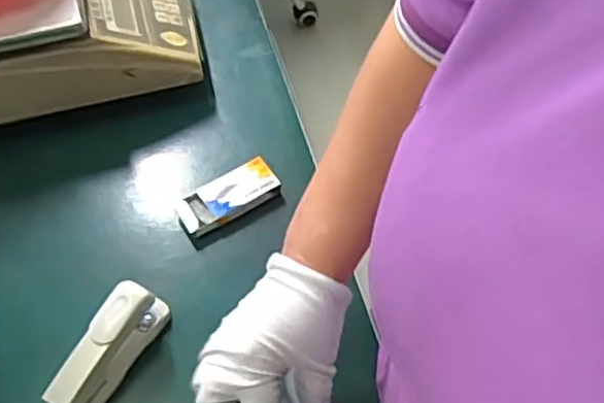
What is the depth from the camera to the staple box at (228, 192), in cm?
59.3
